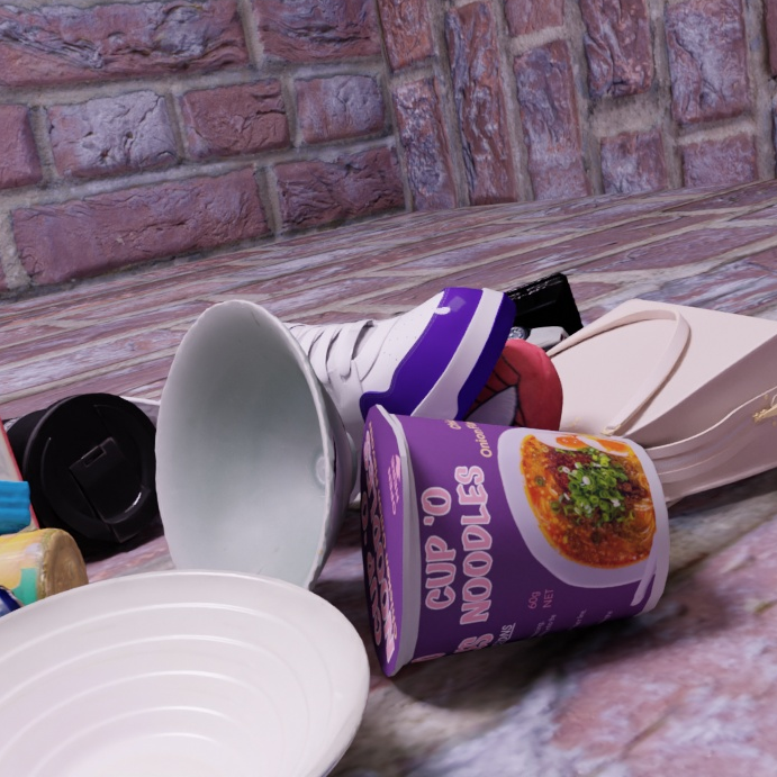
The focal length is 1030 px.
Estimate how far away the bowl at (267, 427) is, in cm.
53.2
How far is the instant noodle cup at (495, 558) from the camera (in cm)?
47.3
